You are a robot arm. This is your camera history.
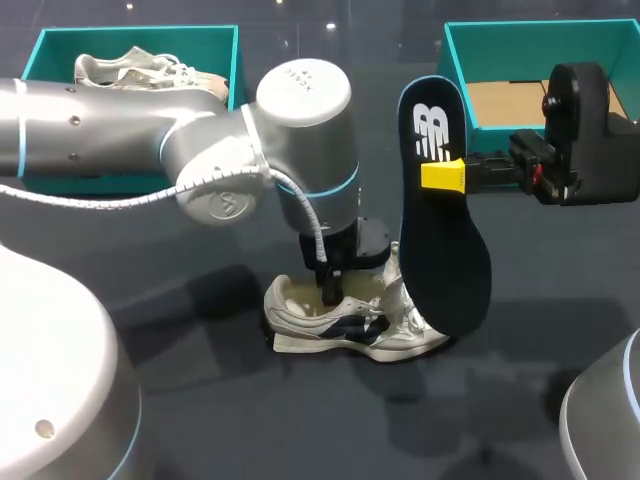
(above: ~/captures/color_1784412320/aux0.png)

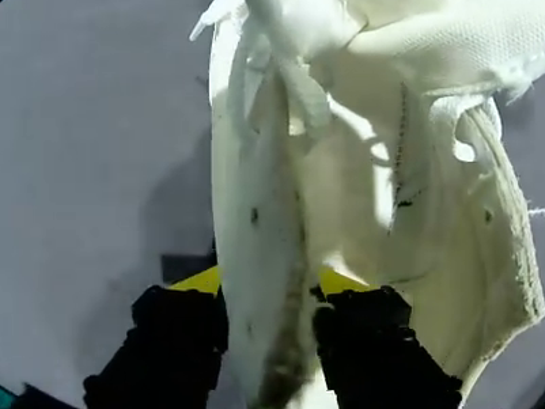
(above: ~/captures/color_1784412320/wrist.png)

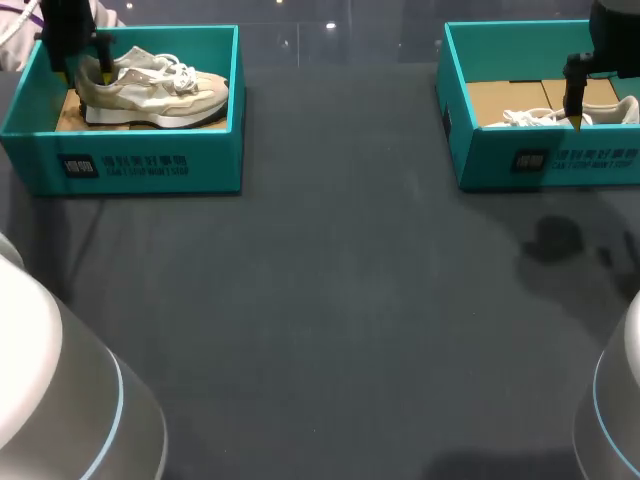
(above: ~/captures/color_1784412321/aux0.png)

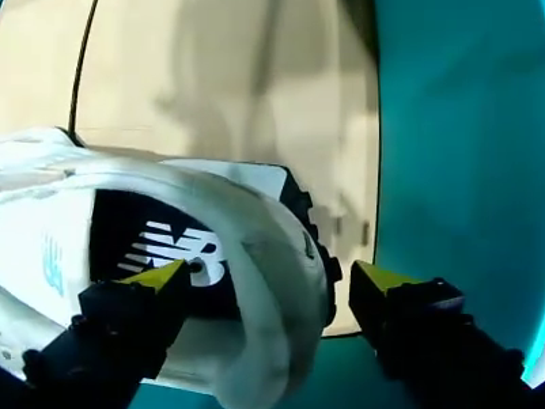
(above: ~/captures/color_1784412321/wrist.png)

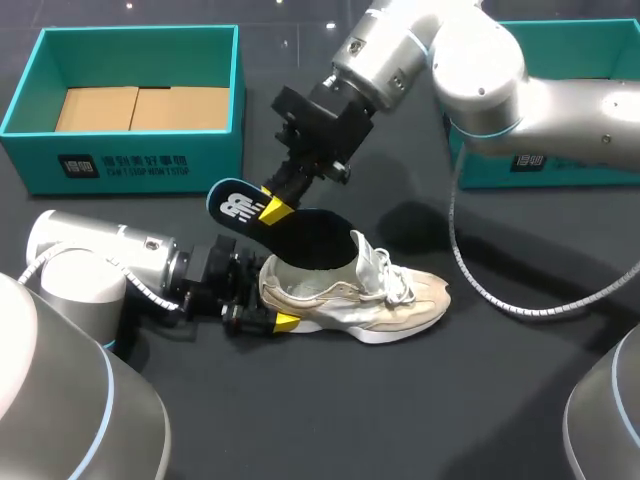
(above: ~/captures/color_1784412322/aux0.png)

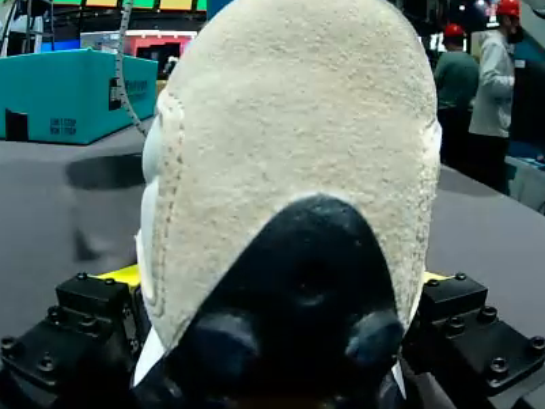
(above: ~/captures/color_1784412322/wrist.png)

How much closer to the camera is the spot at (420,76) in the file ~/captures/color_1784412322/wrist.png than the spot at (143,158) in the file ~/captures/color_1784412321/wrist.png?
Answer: 112 mm.
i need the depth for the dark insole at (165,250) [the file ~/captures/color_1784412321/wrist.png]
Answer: 136 mm.
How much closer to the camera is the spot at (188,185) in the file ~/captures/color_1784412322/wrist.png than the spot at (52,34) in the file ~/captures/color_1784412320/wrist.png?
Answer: 78 mm.
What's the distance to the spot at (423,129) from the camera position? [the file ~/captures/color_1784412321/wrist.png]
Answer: 128 mm.
